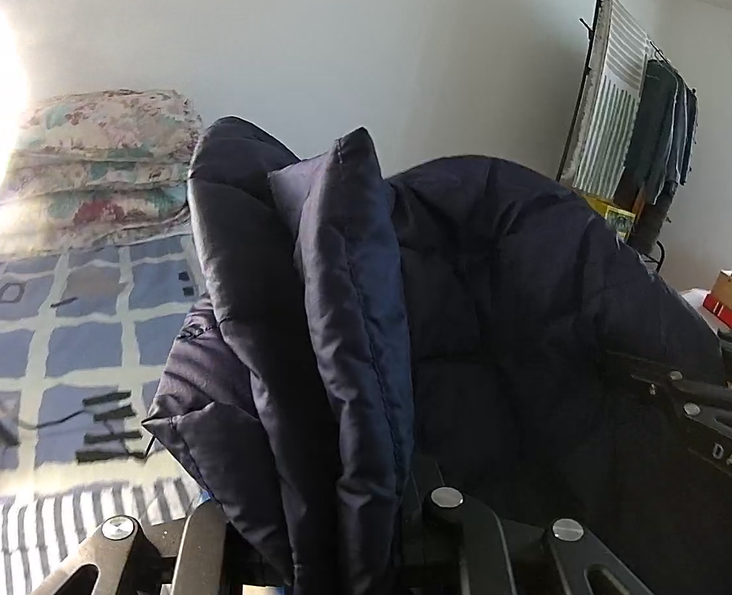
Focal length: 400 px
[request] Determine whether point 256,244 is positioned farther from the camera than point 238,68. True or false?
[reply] False.
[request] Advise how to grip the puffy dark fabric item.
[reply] Pinch a thick fold firmly but gently, and lift slowly so the soft fabric doesn't slip or snag.
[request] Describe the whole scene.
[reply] A puffy, dark navy quilted item is bunched up in front of the camera, with black gripper parts along the bottom and right. Behind it is a bed with a blue and pale checked cover and floral bedding against a plain light wall. Clothes and a striped cloth hang from a rack on the right.
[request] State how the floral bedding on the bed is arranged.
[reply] Folded and stacked
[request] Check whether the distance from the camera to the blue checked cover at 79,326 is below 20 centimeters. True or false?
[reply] False.
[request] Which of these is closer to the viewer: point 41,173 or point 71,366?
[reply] The closer one is point 71,366.
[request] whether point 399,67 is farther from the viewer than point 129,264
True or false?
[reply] True.
